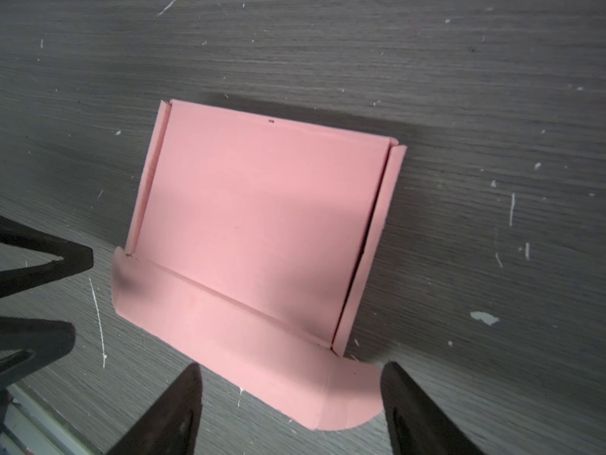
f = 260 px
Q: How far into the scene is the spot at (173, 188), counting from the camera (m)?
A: 0.160 m
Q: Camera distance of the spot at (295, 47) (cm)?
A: 18.9 cm
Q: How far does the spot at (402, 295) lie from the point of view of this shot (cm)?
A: 15.5 cm
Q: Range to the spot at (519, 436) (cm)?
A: 13.4 cm
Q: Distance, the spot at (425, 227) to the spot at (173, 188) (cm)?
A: 15.7 cm
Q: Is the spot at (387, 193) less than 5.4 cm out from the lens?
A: no
